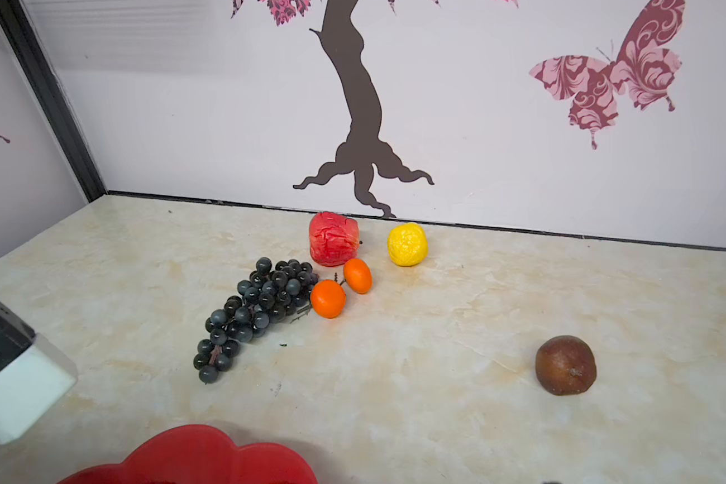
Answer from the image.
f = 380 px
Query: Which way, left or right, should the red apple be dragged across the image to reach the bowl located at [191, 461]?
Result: Left
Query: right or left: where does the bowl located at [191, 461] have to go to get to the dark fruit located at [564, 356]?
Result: Right
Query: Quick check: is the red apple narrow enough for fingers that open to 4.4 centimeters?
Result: No
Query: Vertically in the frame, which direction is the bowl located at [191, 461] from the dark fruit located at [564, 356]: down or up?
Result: Down
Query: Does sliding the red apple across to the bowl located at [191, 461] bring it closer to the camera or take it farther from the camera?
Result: Closer
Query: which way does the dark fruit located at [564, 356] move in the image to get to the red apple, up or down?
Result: Up
